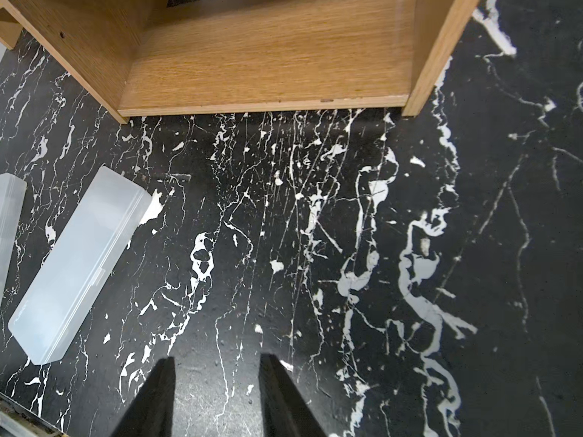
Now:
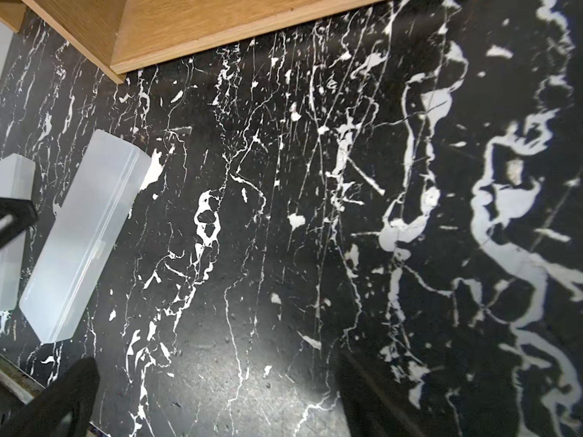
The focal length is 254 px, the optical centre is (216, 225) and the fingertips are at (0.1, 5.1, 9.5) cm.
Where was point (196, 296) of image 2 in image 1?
[189, 324]
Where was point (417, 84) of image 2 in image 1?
[366, 173]
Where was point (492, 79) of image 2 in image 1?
[413, 179]
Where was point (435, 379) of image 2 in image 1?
[373, 394]
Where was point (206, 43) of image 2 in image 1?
[208, 110]
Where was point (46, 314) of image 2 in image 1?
[40, 335]
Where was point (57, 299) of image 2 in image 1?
[53, 321]
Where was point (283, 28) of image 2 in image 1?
[271, 110]
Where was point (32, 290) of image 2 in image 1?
[25, 311]
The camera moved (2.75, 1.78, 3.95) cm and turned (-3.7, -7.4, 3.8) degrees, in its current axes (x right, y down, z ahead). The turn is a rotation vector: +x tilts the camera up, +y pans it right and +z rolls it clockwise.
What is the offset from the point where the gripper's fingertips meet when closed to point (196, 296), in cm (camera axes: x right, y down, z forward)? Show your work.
Same point in image 1: (189, 324)
Lens distortion: small
Without the rotation = (189, 324) rotated by (3.7, 7.4, -3.8) degrees = (228, 306)
Disparity in x = 228 - 196 = 32 px
Pixels from centre = 228 - 216 = 12 px
Depth = (focal length * move right - pixels from centre * move ahead) / disparity = (254 * 2.75 - 12 * 3.95) / 32 = (698.5 - 47.4) / 32 = 651.1 / 32 = 20.3 cm
Right of the camera: about -1.6 cm
Down from the camera: about 5.3 cm
Offset = (right, down, depth) - fingertips = (-1.6, 5.3, 20.3) - (0.1, 5.1, 9.5) = (-1.7, 0.2, 10.8) cm
Between the fingers? no
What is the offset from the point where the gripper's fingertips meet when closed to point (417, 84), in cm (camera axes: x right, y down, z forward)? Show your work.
Same point in image 1: (366, 173)
Lens distortion: small, but non-square pixels can throw off triangulation
Depth by eye: about 15.9 cm
Right of the camera: about 12.6 cm
Down from the camera: about -8.3 cm
Offset = (right, down, depth) - fingertips = (12.6, -8.3, 15.9) - (0.1, 5.1, 9.5) = (12.5, -13.4, 6.4) cm
Between the fingers? no
